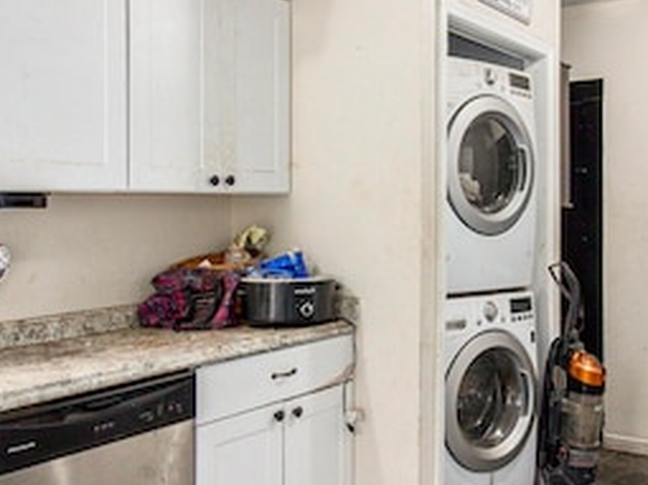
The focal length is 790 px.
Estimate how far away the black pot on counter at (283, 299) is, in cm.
275.6
